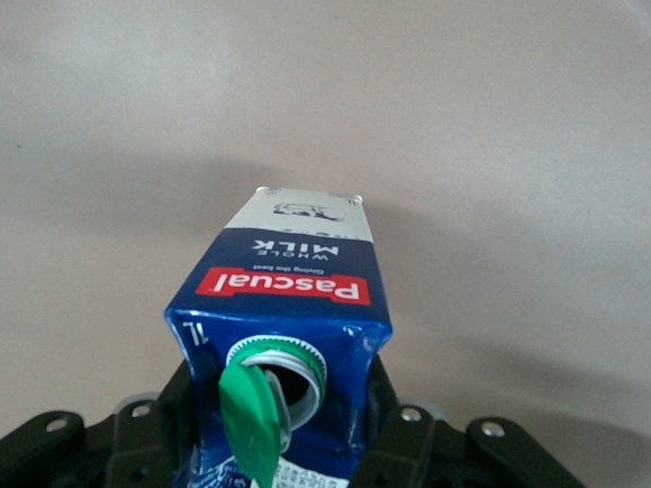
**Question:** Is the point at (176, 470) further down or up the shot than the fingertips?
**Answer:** The point at (176, 470) is further down in the shot.

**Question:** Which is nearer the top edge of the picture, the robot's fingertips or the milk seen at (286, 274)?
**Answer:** The milk seen at (286, 274) is nearer the top of the picture than the robot's fingertips.

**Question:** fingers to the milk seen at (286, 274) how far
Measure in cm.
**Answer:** It's 4.8 cm.

